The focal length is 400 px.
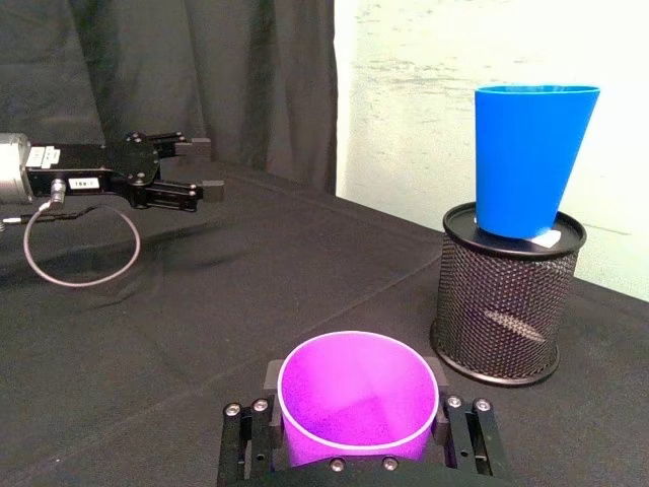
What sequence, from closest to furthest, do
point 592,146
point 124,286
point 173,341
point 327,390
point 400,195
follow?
point 327,390
point 173,341
point 124,286
point 592,146
point 400,195

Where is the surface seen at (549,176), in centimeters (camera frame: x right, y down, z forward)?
(12.1, -3.7, 21.3)

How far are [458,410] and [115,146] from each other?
35.1cm

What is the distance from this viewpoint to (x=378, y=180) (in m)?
0.946

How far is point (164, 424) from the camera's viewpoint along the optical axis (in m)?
0.233

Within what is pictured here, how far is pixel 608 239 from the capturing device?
2.024 ft

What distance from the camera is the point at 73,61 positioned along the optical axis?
652mm

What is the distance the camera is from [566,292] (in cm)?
24.2

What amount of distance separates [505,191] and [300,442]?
0.572ft

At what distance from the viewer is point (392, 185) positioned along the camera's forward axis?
918mm

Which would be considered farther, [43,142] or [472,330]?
[43,142]

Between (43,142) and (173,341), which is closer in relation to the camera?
(173,341)

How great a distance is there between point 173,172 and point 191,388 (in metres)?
0.602

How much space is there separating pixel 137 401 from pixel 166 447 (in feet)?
0.151

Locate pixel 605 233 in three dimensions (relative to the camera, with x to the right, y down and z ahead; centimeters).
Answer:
(44.1, -1.6, 61.8)

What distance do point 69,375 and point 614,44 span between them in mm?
734

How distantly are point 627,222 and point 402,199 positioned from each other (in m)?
0.426

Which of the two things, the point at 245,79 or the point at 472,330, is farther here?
the point at 245,79

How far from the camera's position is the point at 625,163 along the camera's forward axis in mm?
574

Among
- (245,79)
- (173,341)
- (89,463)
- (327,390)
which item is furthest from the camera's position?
(245,79)

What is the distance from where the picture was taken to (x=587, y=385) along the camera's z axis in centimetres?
25.8

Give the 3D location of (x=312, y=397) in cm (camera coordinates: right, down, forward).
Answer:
(-0.4, 6.2, 16.2)

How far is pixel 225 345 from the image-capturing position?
0.985 ft
